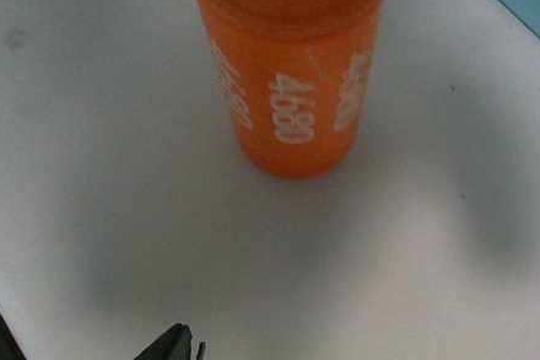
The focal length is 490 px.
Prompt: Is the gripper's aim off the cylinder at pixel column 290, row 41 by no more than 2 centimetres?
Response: No

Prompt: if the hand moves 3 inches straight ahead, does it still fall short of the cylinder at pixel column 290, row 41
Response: No

